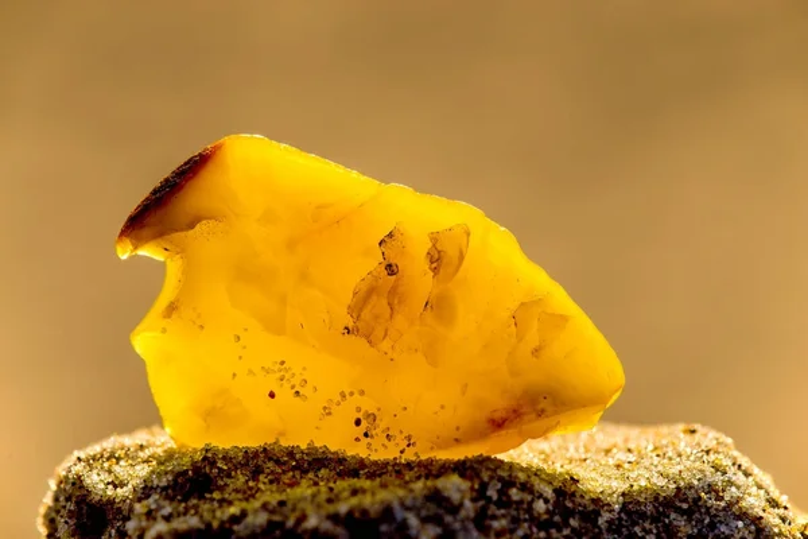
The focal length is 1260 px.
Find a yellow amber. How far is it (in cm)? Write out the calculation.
Pixel: (350, 313)
Opposite edges: (120, 252), (621, 386)
Apparent span = √((621 − 120)² + (386 − 252)²) = 519 px
Actual span ≈ 3.0 cm
Depth = focal length × actual span / apparent span = 1260 × 3.0 / 519 = 7.3 cm
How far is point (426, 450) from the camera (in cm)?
7.3
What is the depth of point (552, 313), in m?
0.072
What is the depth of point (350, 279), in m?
0.074
